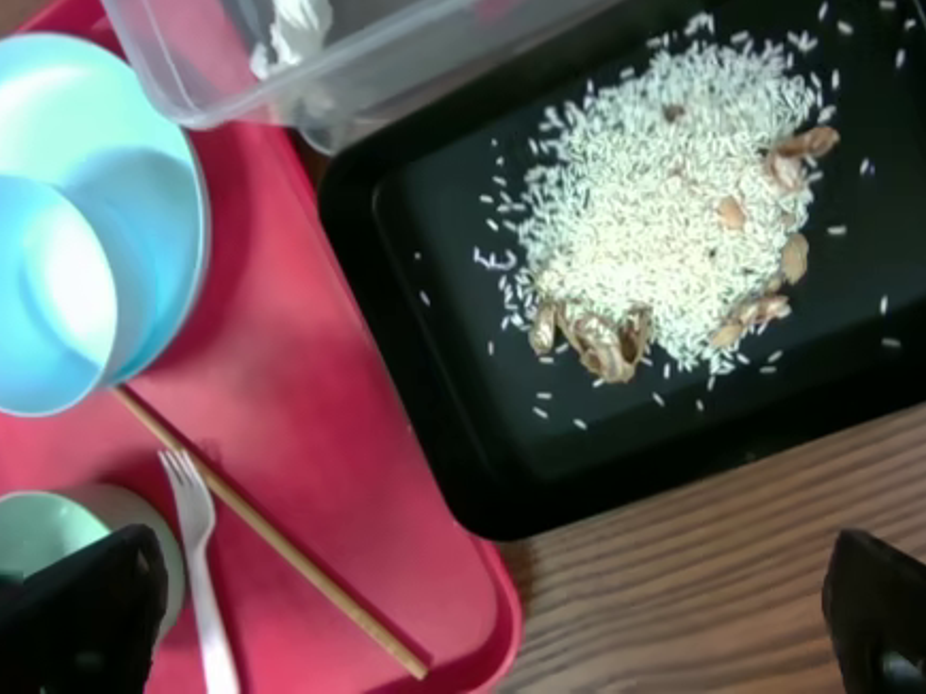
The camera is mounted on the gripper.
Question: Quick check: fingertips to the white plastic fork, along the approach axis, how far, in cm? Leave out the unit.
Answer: 22.3

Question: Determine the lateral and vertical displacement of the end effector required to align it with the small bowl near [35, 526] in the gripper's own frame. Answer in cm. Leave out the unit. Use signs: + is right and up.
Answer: [-25.3, -19.4]

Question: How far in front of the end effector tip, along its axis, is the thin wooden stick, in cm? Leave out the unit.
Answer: 21.0

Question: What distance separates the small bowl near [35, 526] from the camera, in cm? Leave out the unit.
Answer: 37.5

